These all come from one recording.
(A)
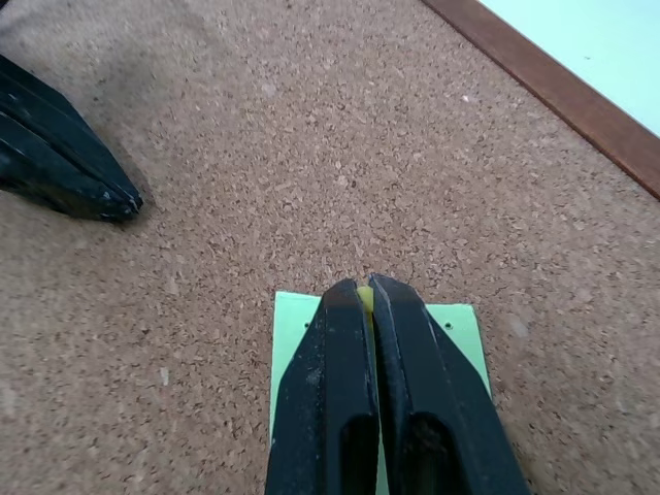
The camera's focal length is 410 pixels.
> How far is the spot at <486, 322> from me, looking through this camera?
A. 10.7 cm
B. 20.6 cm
A
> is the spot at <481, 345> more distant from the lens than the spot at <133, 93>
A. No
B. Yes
A
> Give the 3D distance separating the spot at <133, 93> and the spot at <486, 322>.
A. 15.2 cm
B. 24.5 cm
A
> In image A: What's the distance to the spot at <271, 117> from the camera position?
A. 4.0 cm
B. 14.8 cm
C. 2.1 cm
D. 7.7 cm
B
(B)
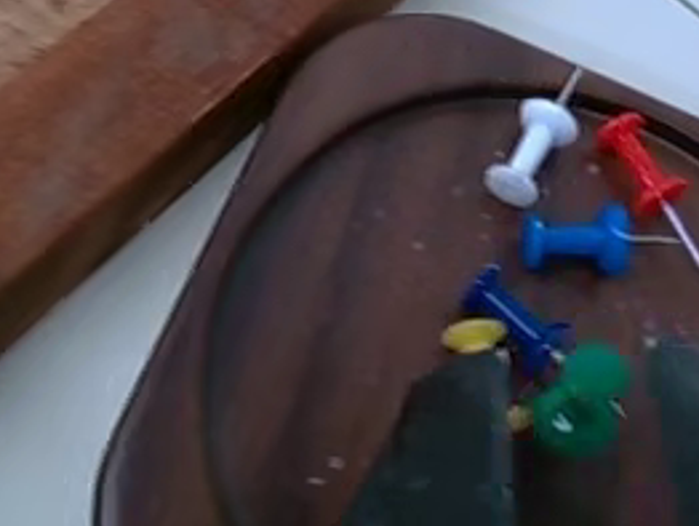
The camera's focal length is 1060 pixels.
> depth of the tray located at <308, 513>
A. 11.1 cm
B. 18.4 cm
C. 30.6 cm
A
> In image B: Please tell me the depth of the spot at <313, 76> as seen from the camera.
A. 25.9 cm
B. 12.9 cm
B
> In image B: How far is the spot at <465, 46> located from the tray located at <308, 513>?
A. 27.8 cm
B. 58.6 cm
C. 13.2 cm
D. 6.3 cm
D
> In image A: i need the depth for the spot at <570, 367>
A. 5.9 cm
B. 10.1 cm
B
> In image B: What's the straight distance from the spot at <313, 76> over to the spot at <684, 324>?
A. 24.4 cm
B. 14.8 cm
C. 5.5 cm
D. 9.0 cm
C
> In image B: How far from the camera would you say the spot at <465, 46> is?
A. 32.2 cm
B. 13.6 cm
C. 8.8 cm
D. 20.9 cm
B
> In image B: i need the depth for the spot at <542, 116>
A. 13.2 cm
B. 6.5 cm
A
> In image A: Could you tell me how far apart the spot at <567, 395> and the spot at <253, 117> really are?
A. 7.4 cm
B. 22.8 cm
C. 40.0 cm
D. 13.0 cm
D
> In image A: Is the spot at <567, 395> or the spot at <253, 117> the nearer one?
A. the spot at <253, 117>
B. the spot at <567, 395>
B
